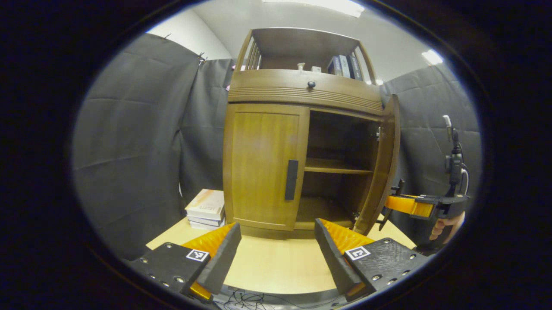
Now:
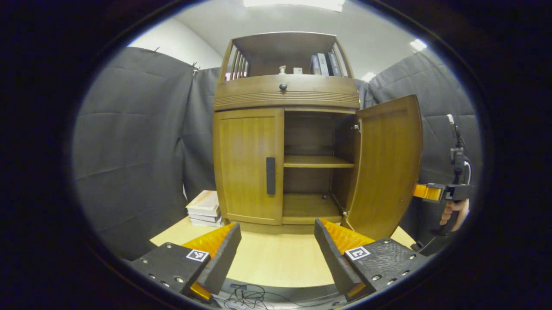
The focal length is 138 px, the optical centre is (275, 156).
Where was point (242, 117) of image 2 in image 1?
[262, 112]
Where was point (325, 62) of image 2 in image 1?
[347, 65]
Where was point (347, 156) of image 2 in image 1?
[361, 162]
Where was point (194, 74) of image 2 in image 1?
[200, 64]
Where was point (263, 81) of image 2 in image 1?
[287, 75]
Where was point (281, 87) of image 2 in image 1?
[309, 84]
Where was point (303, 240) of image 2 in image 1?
[312, 246]
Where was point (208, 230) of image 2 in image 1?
[208, 231]
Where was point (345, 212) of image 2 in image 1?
[356, 217]
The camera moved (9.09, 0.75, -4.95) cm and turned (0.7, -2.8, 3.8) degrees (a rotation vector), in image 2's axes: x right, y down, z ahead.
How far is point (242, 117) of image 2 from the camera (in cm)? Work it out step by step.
In image 1: (262, 112)
Lens distortion: too large to triangulate
Depth by eye ≈ 48.5 cm
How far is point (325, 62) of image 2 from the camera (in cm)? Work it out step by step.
In image 1: (347, 65)
Lens distortion: too large to triangulate
Depth by eye ≈ 51.2 cm
